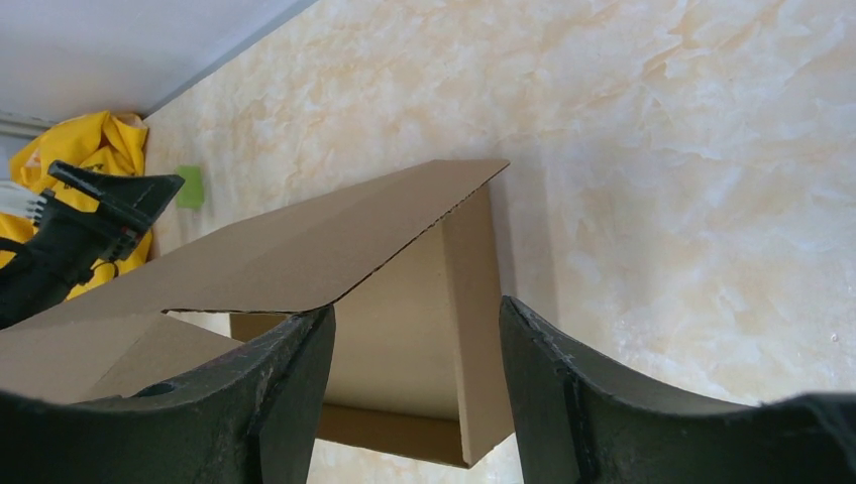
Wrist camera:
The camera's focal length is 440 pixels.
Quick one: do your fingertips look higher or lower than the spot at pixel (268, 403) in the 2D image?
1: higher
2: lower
1: higher
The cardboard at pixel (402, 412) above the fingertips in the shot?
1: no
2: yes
1: no
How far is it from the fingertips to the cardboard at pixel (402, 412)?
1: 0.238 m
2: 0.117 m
1: 0.238 m
